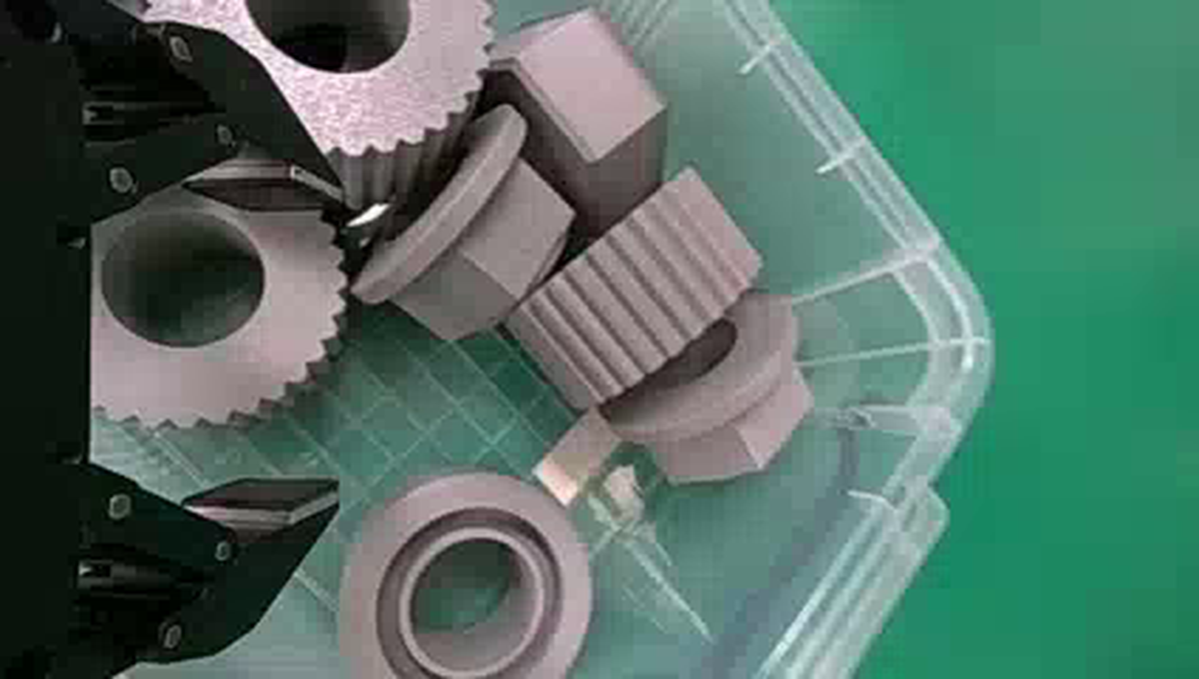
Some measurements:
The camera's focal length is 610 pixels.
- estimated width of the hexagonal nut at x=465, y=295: 3 cm
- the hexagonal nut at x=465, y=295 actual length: 7 cm
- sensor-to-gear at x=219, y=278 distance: 26 cm
